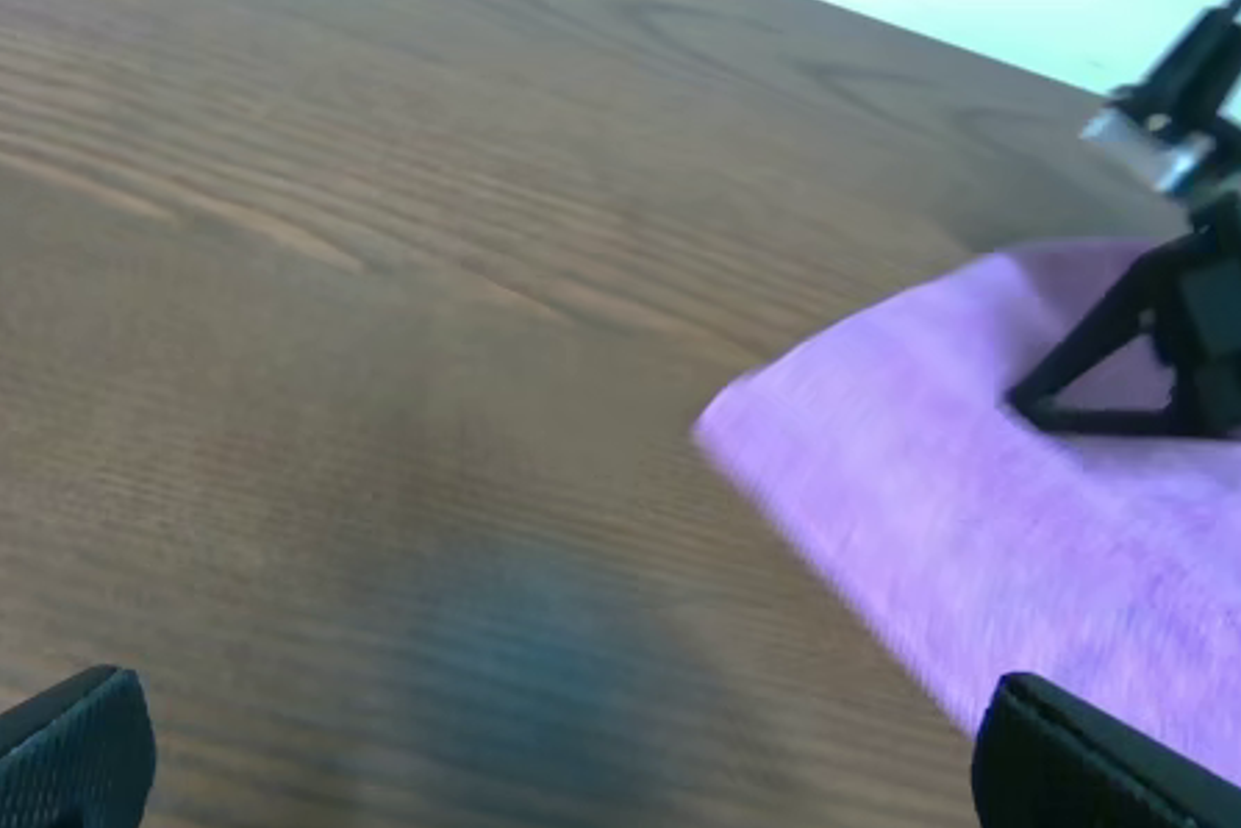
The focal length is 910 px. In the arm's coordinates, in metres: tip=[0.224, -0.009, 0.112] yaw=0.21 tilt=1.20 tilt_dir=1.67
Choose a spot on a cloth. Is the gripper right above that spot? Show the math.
Cloth: pixel (1195, 576)
Going straight down, the gripper lands: below the image
Gap right in the image ≈ 0.265 m
Gap up in the image ≈ 0.124 m
Image right, in the arm's axes = (cos(yaw), sin(yaw)) = (cos(0.21), sin(0.21)) = (0.978, 0.208)
Image up, in the arm's axes = (-sin(yaw), cos(yaw)) = (-0.208, 0.978)
Move = gap right × image right + gap up × image up = 0.265 × (0.978, 0.208) + 0.124 × (-0.208, 0.978) = (0.233, 0.176) m
Target = tip + move = (0.224, -0.009) + (0.233, 0.176) = (0.457, 0.167) m
Length of the move = √(0.233² + 0.176²) = 0.292 m
Lined up (within 0.02 m)? 0.292 ≥ 0.02, so no
